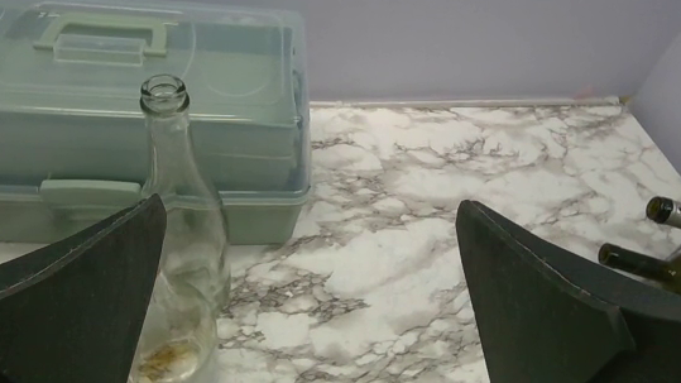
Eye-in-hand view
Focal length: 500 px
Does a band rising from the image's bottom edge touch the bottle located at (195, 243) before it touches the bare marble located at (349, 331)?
no

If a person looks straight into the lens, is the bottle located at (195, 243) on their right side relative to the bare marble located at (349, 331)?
yes

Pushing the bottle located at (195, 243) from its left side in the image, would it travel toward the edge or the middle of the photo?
the middle

